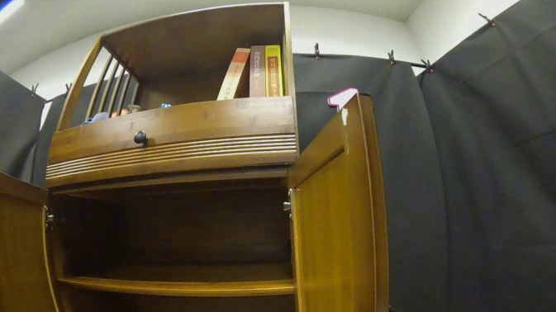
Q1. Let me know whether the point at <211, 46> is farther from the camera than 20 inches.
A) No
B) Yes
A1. B

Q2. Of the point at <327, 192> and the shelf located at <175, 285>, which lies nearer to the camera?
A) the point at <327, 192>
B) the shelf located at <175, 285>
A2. A

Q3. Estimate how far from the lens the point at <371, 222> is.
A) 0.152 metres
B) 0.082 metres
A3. A

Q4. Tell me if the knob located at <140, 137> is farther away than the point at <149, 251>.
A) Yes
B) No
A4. B

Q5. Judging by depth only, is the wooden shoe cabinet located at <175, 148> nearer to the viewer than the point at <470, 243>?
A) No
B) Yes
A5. B

